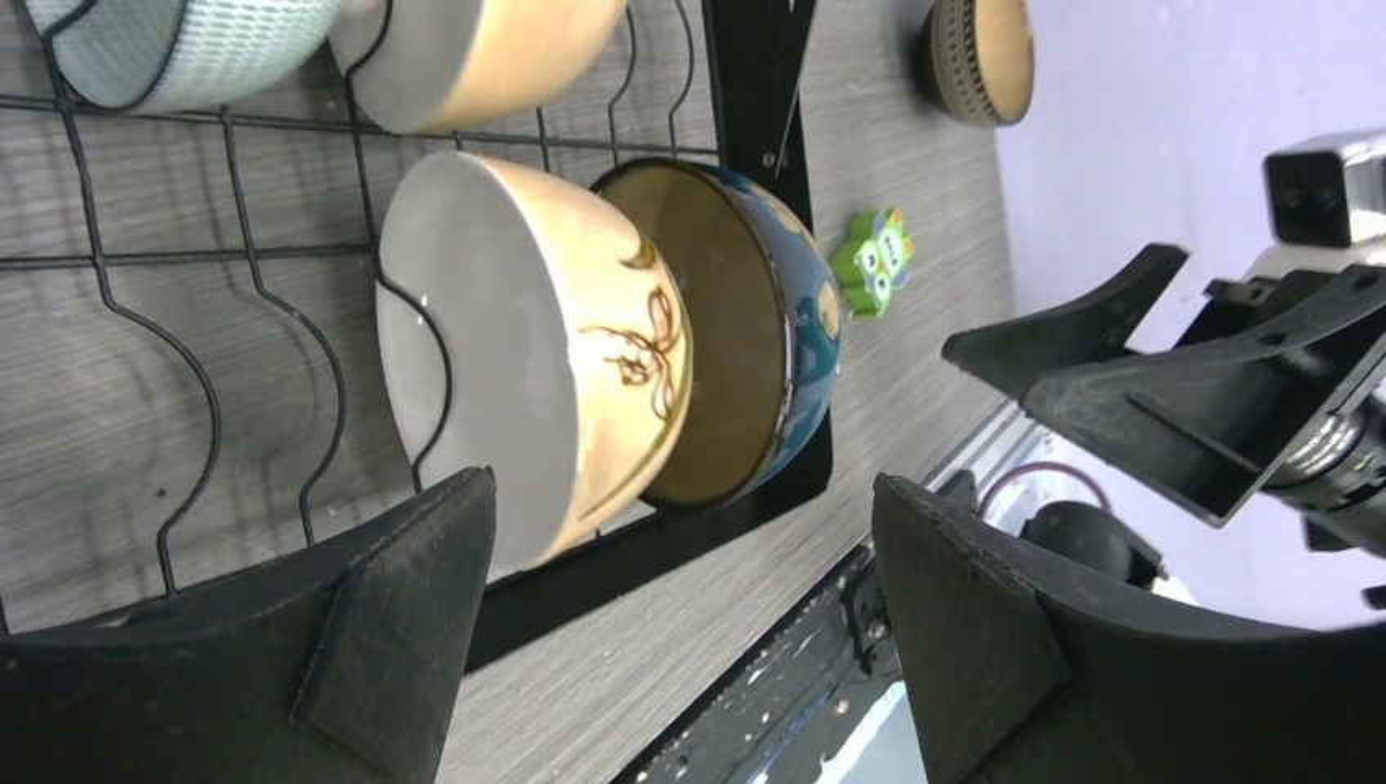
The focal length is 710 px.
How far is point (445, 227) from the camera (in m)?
0.195
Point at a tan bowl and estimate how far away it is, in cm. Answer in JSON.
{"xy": [474, 57], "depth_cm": 16.9}
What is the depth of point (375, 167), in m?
0.245
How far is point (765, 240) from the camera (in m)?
0.201
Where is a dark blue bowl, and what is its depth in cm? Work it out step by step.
Location: (734, 244)
Opposite edges: (703, 165), (756, 488)
Apparent size = √((756 - 703)² + (488 - 165)²) = 327 px
Real size ≈ 10.0 cm
Distance from the camera = focal length · real size / apparent size = 710 · 10.0 / 327 = 21.7 cm
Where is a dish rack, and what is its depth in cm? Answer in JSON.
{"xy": [131, 285], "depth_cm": 19.7}
